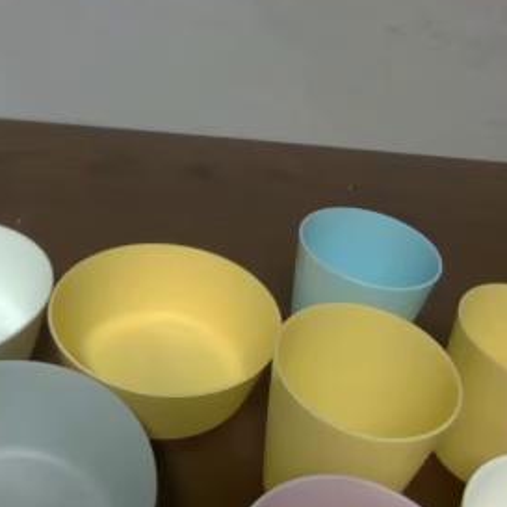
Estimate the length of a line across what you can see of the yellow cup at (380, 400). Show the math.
True span ≈ 7.3 cm
Edges: (269, 392), (460, 407)
Span in the image = √((460 - 269)² + (407 - 392)²) = 192 px
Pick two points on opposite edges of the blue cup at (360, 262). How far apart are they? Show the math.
True span ≈ 7.5 cm
Edges: (298, 259), (441, 266)
Span in the image = √((441 - 298)² + (266 - 259)²) = 143 px
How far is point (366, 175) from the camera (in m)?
0.591
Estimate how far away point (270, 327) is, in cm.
32.3
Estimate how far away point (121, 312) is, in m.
0.355
